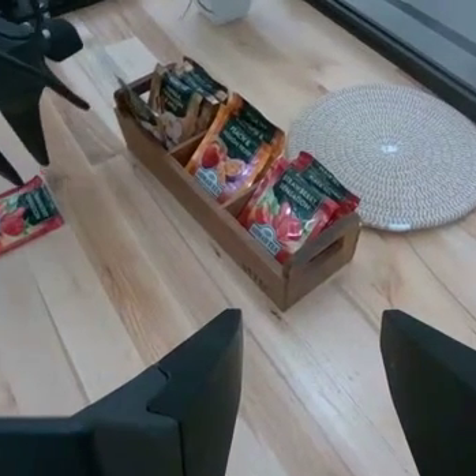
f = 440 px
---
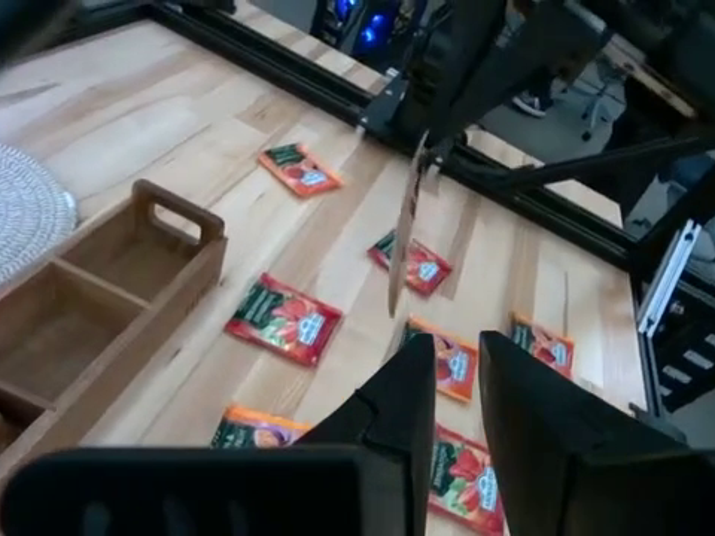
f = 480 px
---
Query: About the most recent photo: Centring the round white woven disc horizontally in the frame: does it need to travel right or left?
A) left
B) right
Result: B) right
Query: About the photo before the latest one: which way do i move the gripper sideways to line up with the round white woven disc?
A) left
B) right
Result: B) right
